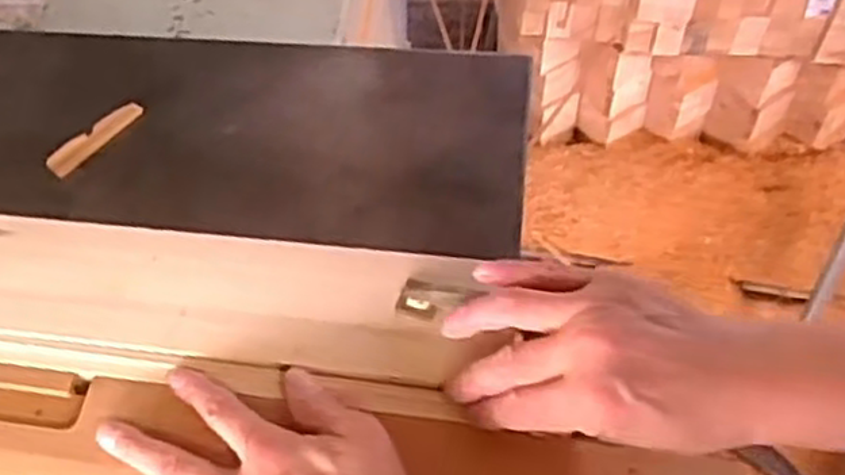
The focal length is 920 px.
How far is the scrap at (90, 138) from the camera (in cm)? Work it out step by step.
Endpoints: (49, 173), (137, 103)
Real size ≈ 8.1 cm
Size in pixels = √((137 − 49)² + (173 − 103)²) = 112 px
Distance = focal length × real size ÷ size in pixels = 920 × 8.1 ÷ 112 = 66.5 cm
